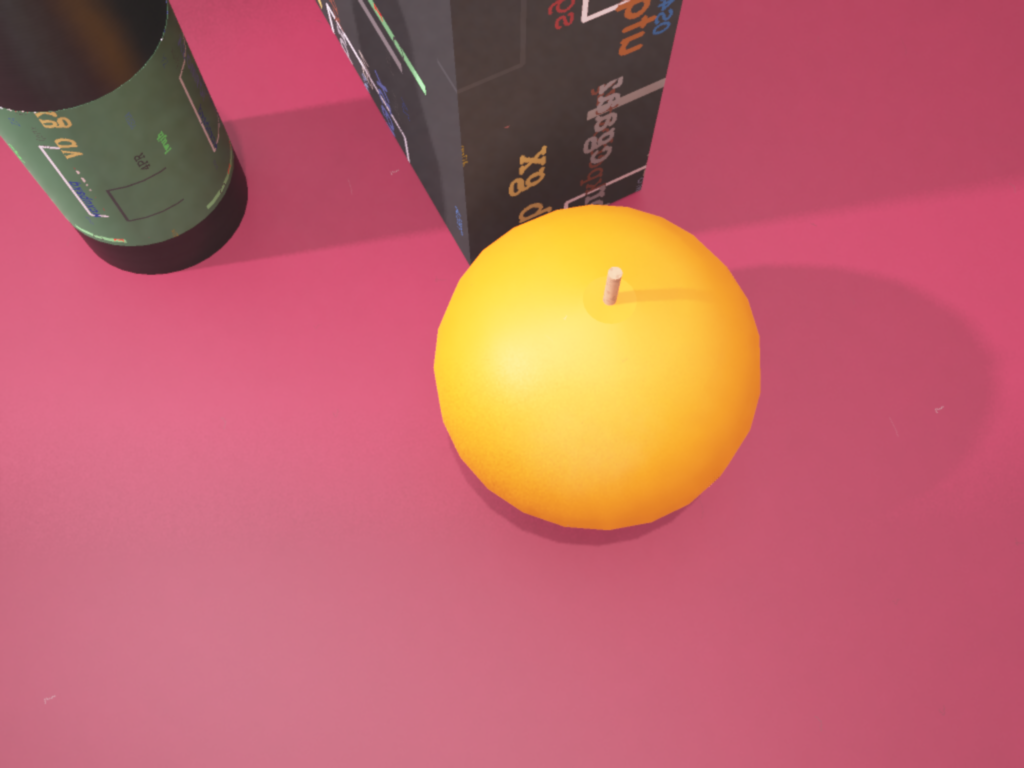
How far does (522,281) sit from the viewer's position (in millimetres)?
184

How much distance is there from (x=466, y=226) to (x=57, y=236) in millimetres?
113

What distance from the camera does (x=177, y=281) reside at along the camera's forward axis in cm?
25.2

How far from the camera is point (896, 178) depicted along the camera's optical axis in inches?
10.41

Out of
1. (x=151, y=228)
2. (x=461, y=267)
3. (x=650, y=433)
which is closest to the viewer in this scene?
(x=650, y=433)

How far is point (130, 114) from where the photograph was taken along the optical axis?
0.201 meters

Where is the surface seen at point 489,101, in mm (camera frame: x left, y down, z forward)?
(5, -57, 196)

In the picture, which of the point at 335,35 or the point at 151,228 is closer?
the point at 151,228

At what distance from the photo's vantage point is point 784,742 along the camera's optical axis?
20.9 cm

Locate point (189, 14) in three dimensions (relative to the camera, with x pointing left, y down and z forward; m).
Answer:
(0.096, -0.110, 0.286)

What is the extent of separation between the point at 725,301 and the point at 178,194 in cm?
13.1

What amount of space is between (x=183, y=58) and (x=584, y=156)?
3.68 inches

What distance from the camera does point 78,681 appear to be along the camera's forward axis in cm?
21.4

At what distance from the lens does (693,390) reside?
0.178 meters

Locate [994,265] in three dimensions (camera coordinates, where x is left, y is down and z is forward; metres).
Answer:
(-0.127, -0.031, 0.254)

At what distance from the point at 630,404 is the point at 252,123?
0.155 meters

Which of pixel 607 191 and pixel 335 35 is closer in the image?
pixel 607 191

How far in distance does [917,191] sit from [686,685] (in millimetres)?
148

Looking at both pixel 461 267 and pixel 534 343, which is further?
pixel 461 267

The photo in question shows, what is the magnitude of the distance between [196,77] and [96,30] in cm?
3.8

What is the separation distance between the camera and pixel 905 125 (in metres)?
0.271

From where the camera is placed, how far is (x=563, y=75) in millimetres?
200

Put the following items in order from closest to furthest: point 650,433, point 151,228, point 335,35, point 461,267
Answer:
point 650,433 < point 151,228 < point 461,267 < point 335,35
